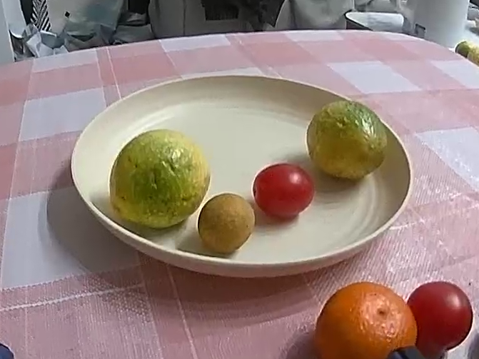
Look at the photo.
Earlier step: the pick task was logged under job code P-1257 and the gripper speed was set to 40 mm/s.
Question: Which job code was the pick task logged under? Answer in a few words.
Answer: Job code P-1257

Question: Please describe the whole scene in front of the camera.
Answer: A round cream plate sits on a pink and white checked tablecloth, holding two green-yellow fruits, a small brown round fruit and a small red tomato. An orange citrus fruit and another red tomato are on the cloth near the front right. Some cluttered items are visible behind the table.

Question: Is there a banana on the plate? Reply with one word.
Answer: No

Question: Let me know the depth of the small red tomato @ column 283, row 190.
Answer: 215 millimetres

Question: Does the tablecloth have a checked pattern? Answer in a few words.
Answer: Yes, it is checked.

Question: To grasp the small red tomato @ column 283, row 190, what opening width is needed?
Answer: 32 millimetres

